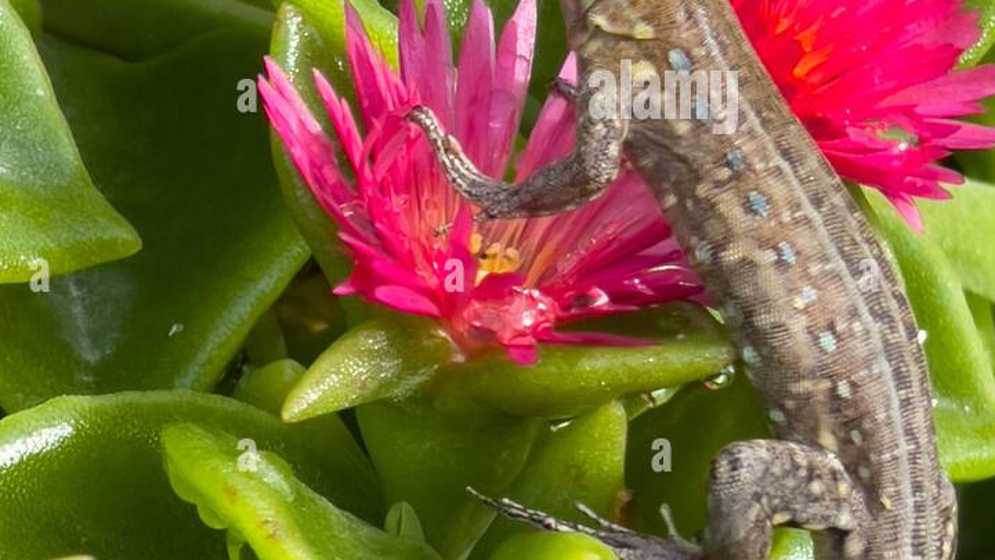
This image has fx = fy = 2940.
Q: distance between the lizard at pixel x=766, y=296 and the pink flower at pixel x=437, y=221?
Answer:
around 2cm
What's the camera depth reading for the pink flower at pixel x=437, y=221?
Answer:
around 14cm
Calculate the distance from the point at x=554, y=510 to the point at x=492, y=315.
Answer:
around 1cm
Let me know the depth of the lizard at pixel x=766, y=296.
Answer:
around 15cm
Please tell me the depth of the point at x=733, y=271 as seen from the camera.
Answer:
around 15cm
